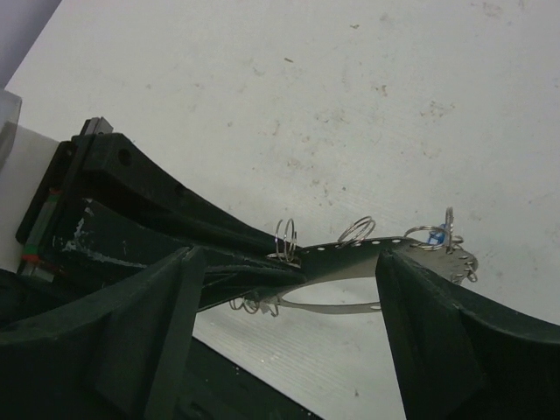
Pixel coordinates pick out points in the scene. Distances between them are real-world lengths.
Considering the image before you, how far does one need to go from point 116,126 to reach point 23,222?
40.0 centimetres

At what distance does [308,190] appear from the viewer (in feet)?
1.419

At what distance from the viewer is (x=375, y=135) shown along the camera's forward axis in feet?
1.407

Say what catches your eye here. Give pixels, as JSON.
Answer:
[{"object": "keyring", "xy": [357, 230]}]

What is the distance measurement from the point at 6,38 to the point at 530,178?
726 millimetres

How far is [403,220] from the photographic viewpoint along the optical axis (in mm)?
399

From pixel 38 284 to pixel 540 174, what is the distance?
43.3 centimetres

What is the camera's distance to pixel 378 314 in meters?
0.384

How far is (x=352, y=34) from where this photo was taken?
466 millimetres

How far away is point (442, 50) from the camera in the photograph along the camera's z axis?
0.434 m

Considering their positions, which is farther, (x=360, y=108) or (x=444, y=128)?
(x=360, y=108)

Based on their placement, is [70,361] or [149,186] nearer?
[70,361]

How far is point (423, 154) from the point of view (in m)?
0.411

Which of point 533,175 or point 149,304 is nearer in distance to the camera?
point 149,304

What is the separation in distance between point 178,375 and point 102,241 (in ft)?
0.207

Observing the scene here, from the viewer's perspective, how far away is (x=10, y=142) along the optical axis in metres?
0.134

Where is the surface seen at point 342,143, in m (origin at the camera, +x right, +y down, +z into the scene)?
(0.073, -0.077, 0.436)

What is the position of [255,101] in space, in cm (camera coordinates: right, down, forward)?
(-3.0, -13.6, 47.6)
